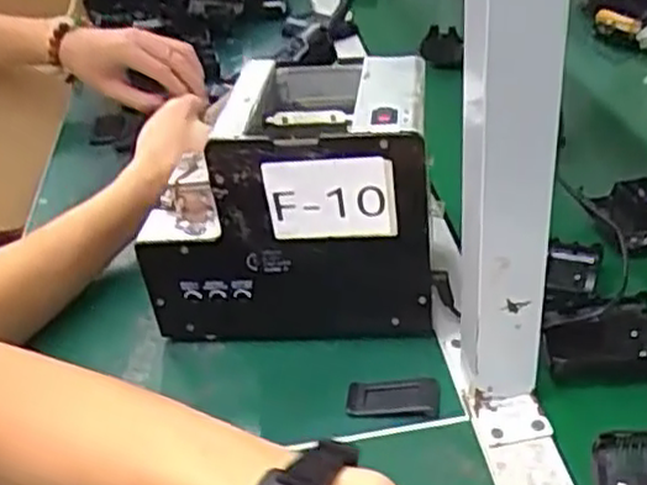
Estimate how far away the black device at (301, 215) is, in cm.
54.2
